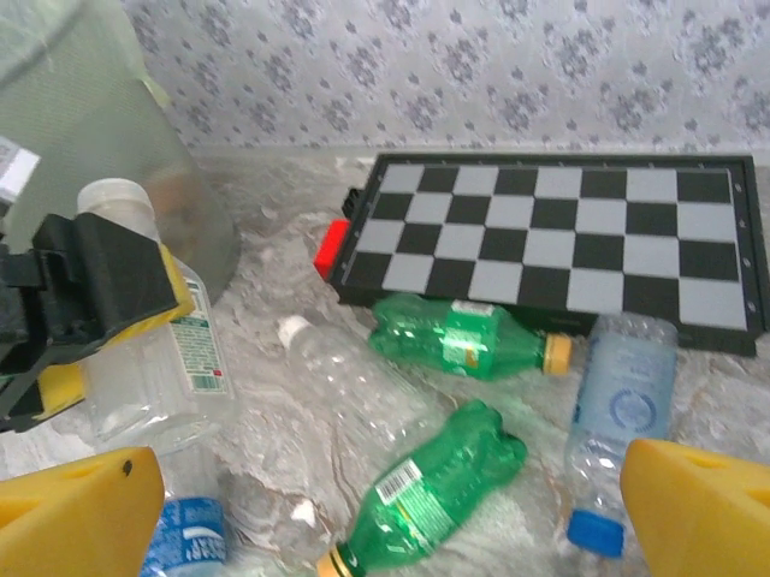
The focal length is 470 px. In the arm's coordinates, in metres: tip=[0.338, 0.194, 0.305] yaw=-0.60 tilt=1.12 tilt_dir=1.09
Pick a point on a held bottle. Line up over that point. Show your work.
Held bottle: at (150, 354)
Going straight down, the gripper lands: below the image
Gap right in the image ≈ -0.137 m
Gap up in the image ≈ 0.087 m
Image right, in the arm's axes = (cos(yaw), sin(yaw)) = (cos(-0.60), sin(-0.60)) = (0.825, -0.565)
Image up, in the arm's axes = (-sin(yaw), cos(yaw)) = (0.565, 0.825)
Move = gap right × image right + gap up × image up = -0.137 × (0.825, -0.565) + 0.087 × (0.565, 0.825) = (-0.064, 0.149) m
Target = tip + move = (0.338, 0.194) + (-0.064, 0.149) = (0.274, 0.343) m
Length of the move = √((-0.064)² + 0.149²) = 0.162 m
Lined up before the move (within 0.02 m)? 0.162 ≥ 0.02, so no
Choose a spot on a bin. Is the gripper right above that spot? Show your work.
Bin: at (110, 144)
Going straight down, the gripper lands: below the image
Gap right in the image ≈ -0.240 m
Gap up in the image ≈ 0.291 m
Image right, in the arm's axes = (cos(yaw), sin(yaw)) = (cos(-0.60), sin(-0.60)) = (0.825, -0.565)
Image up, in the arm's axes = (-sin(yaw), cos(yaw)) = (0.565, 0.825)
Move = gap right × image right + gap up × image up = -0.240 × (0.825, -0.565) + 0.291 × (0.565, 0.825) = (-0.034, 0.376) m
Target = tip + move = (0.338, 0.194) + (-0.034, 0.376) = (0.304, 0.570) m
Length of the move = √((-0.034)² + 0.376²) = 0.378 m
Lined up (within 0.02 m)? 0.378 ≥ 0.02, so no
